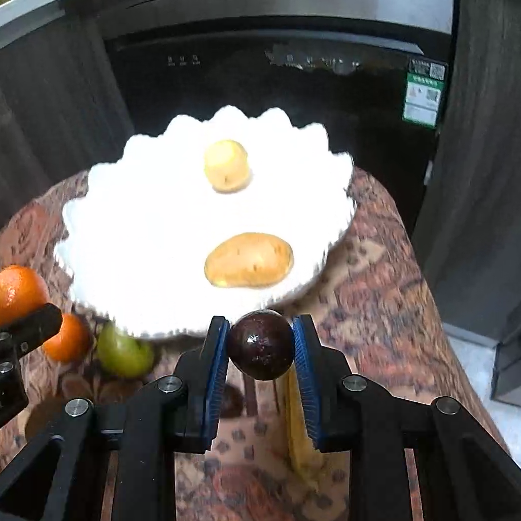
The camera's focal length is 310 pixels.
[request] Comparing closeness to the camera, which of these claims is accurate: the dark round fruit @ (259, 340) is nearer or the green apple is nearer? Return JSON.
[reply] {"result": "the dark round fruit is nearer"}
[request] In a depth image where larger numbers mean farther from the camera, which would have the larger value, the dark round fruit @ (259, 340) or the green apple? Return JSON.
[reply] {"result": "the green apple"}
[request] Going left to right through the image, is the green apple the first of the green apple and the dark round fruit @ (259, 340) you would count? Return JSON.
[reply] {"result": "yes"}
[request] If the camera were centred on the dark round fruit @ (259, 340) and should pan to centre the green apple, which pan direction would be an error, left or right? Return JSON.
[reply] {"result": "right"}
[request] If I poke the white scalloped bowl @ (147, 223) on its left side, will it slide toward the centre of the photo? Return JSON.
[reply] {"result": "yes"}
